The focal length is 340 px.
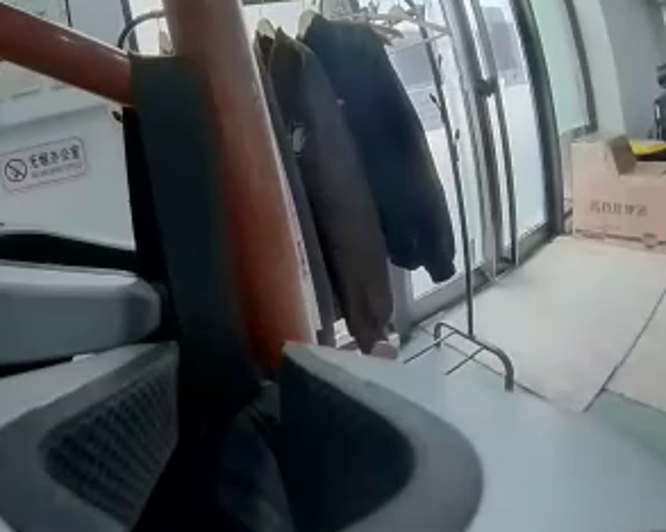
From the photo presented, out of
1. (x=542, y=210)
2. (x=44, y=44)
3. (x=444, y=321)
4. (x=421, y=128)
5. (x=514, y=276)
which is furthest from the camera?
(x=542, y=210)

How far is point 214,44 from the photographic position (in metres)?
0.097

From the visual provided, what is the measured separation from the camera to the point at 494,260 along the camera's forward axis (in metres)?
2.160

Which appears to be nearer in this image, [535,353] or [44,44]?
[44,44]

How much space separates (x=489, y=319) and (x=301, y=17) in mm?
1717

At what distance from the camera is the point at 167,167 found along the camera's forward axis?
0.099 metres

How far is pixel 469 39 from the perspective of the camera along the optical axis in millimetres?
1678

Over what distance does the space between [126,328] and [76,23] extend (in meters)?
0.952

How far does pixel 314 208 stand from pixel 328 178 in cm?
7.5

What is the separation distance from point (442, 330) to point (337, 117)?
1425mm

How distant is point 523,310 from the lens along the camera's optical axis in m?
1.900

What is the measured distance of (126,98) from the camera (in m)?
0.094

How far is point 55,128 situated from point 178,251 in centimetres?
88.9

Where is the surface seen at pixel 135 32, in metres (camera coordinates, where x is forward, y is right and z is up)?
(0.651, -0.494, 0.601)

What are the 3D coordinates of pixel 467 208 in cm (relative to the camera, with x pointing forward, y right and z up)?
(196.6, 76.5, 30.2)

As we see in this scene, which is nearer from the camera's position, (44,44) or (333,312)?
(44,44)

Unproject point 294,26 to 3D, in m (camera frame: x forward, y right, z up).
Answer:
(0.876, -0.082, 0.717)

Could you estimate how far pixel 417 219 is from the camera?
85.2cm

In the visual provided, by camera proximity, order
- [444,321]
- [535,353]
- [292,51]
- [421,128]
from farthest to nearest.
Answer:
1. [444,321]
2. [535,353]
3. [421,128]
4. [292,51]

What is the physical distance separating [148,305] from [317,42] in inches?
33.95

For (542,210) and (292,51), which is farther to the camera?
(542,210)

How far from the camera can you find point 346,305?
83.3 centimetres

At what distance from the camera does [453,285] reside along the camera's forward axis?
2037mm
